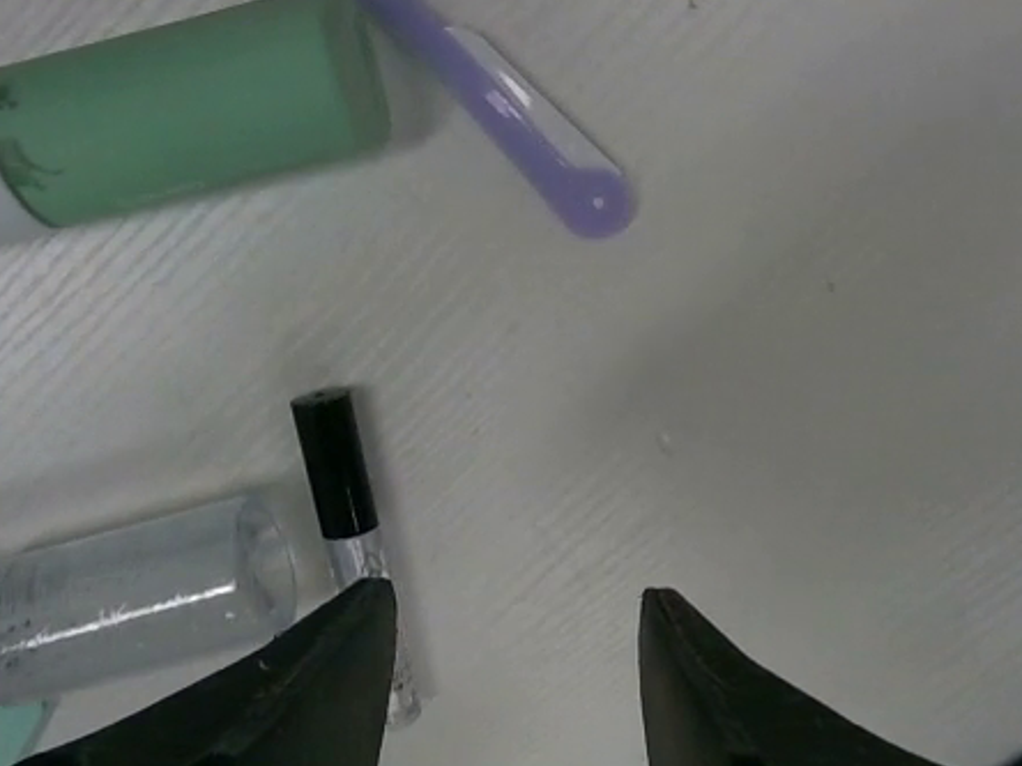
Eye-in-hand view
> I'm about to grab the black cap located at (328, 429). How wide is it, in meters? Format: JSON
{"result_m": 0.013}
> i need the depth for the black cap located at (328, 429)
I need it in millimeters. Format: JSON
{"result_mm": 206}
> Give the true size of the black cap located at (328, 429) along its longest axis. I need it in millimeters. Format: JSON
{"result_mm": 35}
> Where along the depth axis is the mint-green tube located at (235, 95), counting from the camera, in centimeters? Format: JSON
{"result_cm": 16.2}
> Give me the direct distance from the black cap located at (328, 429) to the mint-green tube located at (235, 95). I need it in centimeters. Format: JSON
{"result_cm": 7.2}
